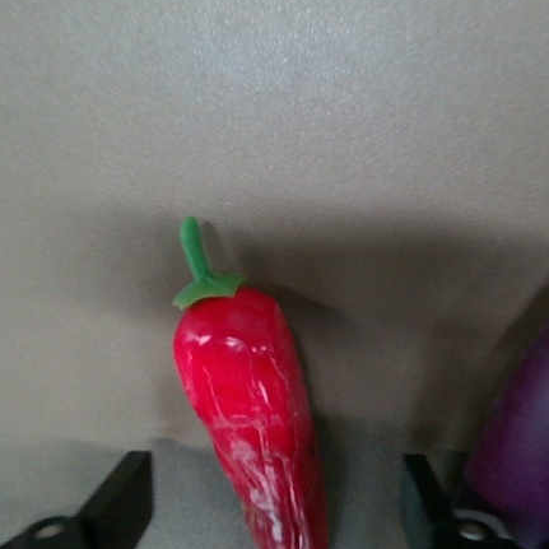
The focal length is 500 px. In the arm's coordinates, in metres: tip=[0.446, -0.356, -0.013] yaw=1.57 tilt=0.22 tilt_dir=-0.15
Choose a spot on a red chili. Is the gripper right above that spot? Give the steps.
Red chili: at (247, 405)
Going straight down, the gripper lands at: (277, 469)
Offset right in the picture ≈ -0.004 m
Offset up in the picture ≈ 0.041 m
Picture right, in the arm's axes = (cos(yaw), sin(yaw)) = (cos(1.57), sin(1.57)) = (0.001, 1.000)
Picture up, in the arm's axes = (-sin(yaw), cos(yaw)) = (-1.000, 0.001)
Move = offset right · picture right + offset up · picture up = -0.004 · (0.001, 1.000) + 0.041 · (-1.000, 0.001) = (-0.041, -0.004) m
New position = tip + move = (0.446, -0.356) + (-0.041, -0.004) = (0.405, -0.360) m
Distance to move = √((-0.041)² + (-0.004)²) = 0.041 m
Lined up (within 0.02 m)? 0.041 ≥ 0.02, so no
